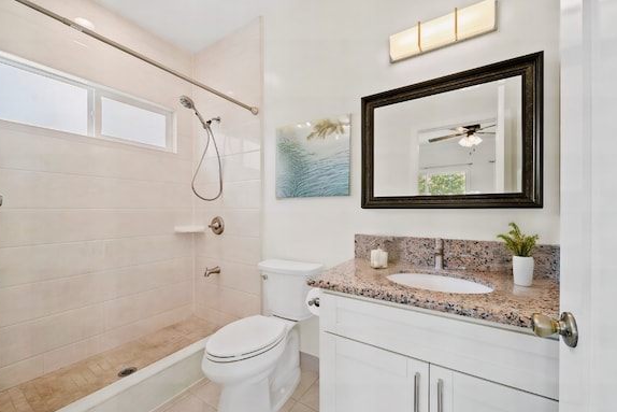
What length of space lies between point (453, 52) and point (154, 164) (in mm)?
2249

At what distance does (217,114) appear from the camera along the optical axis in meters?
2.28

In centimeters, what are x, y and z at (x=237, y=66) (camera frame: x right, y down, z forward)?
(-60, -118, 218)

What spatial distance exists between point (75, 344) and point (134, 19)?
2440mm

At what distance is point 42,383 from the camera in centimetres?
151

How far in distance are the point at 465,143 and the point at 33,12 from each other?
8.68 ft

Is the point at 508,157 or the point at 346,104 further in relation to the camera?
the point at 346,104

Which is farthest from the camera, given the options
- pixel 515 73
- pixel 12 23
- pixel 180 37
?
pixel 180 37

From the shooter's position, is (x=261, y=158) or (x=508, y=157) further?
(x=261, y=158)

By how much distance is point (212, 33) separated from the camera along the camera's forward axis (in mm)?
2215

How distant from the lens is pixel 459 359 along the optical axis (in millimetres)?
812

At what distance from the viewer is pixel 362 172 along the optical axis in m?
1.55

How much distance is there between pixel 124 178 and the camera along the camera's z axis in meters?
1.97

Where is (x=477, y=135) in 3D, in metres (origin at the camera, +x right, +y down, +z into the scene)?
(0.83, -0.35, 1.25)

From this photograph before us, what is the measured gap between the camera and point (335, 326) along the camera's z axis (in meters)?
1.06

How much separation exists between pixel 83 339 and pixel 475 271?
98.1 inches

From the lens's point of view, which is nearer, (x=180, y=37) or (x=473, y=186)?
(x=473, y=186)

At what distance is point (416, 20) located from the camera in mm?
1425

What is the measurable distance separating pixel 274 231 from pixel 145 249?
1098mm

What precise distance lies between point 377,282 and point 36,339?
2098 mm

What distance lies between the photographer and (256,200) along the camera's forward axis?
2.01m

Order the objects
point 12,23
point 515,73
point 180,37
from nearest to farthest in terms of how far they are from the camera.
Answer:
point 515,73, point 12,23, point 180,37

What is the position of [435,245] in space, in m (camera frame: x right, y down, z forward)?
(0.66, 0.21, 1.29)
